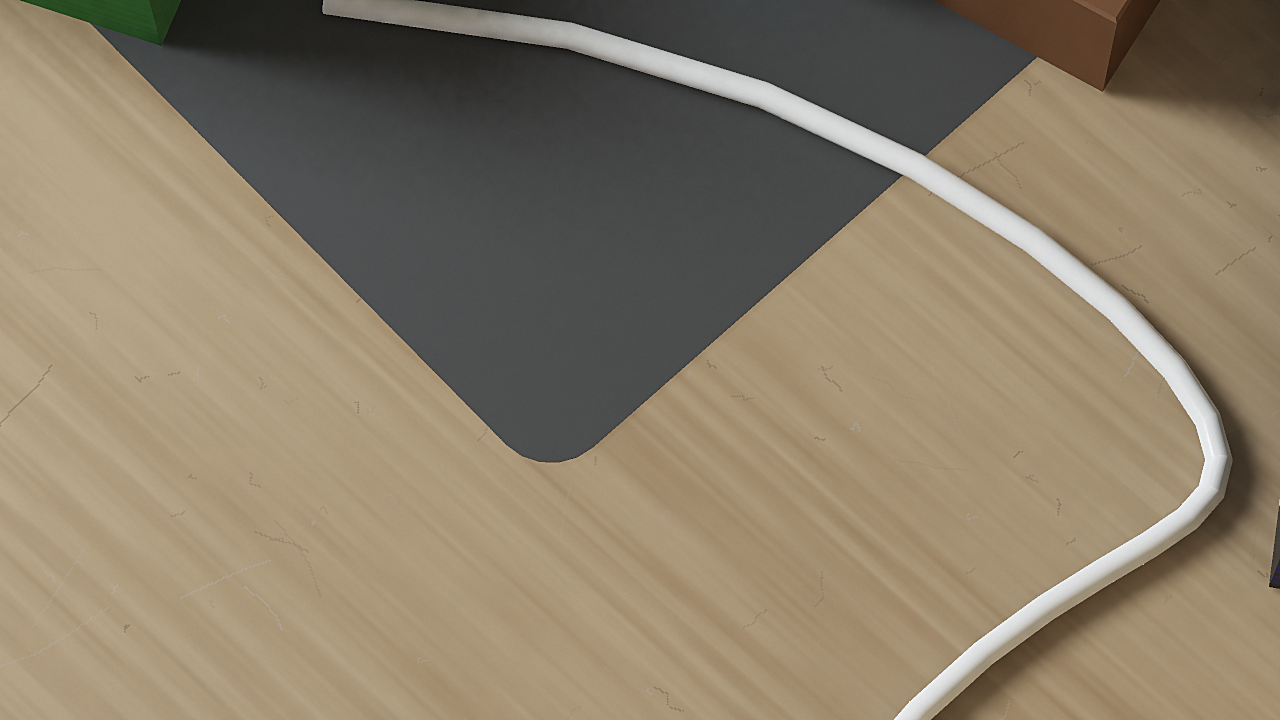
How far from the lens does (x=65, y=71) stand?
98.5 cm

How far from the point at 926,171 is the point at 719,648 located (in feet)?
0.388

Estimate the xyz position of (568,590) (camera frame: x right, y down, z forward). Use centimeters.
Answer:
(-1.5, 5.0, 93.9)

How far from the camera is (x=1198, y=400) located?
947mm

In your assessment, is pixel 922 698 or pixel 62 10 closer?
pixel 922 698

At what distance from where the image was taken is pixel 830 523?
0.944 m

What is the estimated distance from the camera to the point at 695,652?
36.76 inches

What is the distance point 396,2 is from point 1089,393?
0.587 feet

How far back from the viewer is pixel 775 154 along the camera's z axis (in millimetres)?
975

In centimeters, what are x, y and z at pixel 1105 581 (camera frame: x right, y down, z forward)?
(9.9, 4.7, 93.3)

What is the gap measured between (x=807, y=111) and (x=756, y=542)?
0.100 m

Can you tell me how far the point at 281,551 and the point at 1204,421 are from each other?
202 millimetres

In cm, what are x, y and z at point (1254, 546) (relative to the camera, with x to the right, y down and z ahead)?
(13.2, 4.0, 94.1)

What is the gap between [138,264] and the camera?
0.968m

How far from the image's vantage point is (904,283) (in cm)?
96.4

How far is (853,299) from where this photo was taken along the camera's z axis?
963mm

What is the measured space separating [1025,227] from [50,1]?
8.87 inches

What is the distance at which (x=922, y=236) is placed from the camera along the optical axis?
3.176ft

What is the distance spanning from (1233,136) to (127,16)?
24.9 cm
